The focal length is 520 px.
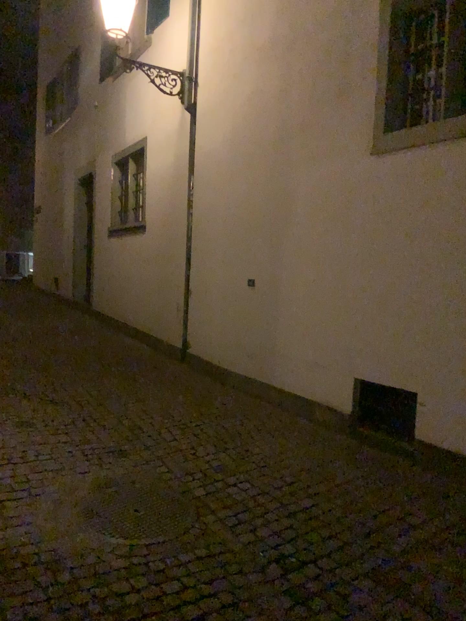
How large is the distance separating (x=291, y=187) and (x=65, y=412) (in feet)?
9.80

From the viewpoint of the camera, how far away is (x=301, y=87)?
190 inches

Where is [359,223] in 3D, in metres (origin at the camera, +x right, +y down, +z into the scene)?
(1.07, -0.67, 4.32)

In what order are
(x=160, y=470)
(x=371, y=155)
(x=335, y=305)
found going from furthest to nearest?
(x=335, y=305), (x=371, y=155), (x=160, y=470)

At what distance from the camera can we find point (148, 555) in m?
2.68

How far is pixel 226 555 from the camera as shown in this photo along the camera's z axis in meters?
2.73

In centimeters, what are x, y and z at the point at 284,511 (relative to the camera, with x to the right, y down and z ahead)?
(32, 129, 319)

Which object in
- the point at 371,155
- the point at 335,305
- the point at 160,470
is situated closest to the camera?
the point at 160,470

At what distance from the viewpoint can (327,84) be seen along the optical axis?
15.1 ft

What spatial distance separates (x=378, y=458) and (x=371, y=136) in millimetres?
2569

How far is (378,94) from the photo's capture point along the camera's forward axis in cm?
425

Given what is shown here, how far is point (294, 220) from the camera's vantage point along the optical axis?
4965 mm

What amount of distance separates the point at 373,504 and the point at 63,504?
1910 mm

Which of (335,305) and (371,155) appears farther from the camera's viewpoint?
(335,305)

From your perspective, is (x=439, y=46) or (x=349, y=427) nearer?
(x=439, y=46)

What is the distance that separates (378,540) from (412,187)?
8.20ft

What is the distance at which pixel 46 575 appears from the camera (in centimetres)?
246

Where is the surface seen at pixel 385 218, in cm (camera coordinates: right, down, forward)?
(122, -68, 410)

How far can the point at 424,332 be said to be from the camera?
3.80 meters

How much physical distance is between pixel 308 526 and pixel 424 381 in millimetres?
1454

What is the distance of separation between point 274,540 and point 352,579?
49cm

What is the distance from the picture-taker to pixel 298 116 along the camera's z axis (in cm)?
488
